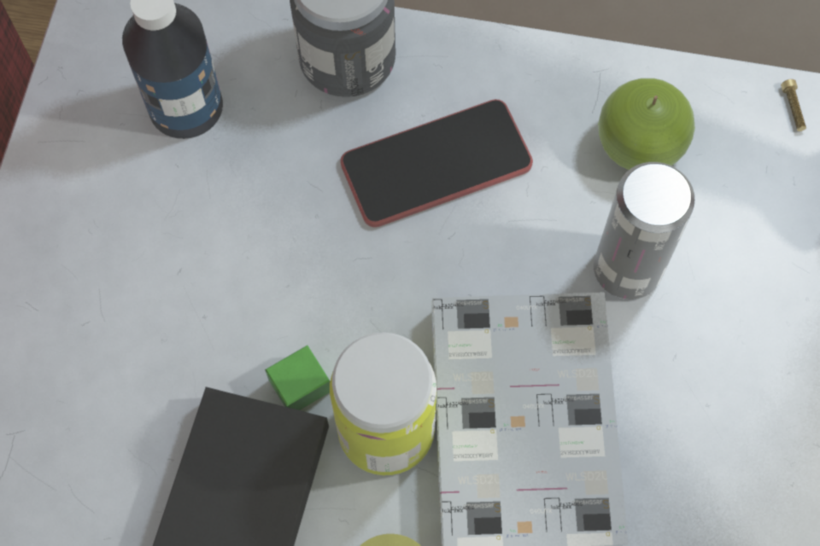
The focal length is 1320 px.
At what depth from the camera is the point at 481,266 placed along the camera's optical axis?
3.327ft

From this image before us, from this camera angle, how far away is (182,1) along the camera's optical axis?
1106 mm

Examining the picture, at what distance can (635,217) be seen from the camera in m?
0.88

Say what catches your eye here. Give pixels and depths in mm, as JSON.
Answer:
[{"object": "phone", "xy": [436, 162], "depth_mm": 1039}, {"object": "can", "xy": [643, 229], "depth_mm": 883}]

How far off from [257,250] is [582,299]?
253 millimetres

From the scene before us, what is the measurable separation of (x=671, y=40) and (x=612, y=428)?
2.593ft

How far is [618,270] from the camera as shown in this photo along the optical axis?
0.96 meters

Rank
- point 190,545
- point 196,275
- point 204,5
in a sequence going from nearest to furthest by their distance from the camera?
point 190,545, point 196,275, point 204,5

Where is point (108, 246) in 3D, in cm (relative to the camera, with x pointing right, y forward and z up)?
(-23.5, 102.2, 2.0)

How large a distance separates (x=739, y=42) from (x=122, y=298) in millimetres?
887

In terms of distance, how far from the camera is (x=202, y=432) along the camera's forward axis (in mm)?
938

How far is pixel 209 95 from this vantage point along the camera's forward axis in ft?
3.36

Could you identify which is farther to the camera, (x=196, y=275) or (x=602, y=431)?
(x=196, y=275)

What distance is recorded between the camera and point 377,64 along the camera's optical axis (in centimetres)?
103.6

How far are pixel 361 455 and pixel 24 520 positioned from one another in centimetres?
25.1

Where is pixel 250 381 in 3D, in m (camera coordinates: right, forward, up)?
(-0.119, 0.980, -0.081)

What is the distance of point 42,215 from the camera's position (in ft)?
3.39

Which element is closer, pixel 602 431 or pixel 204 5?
pixel 602 431
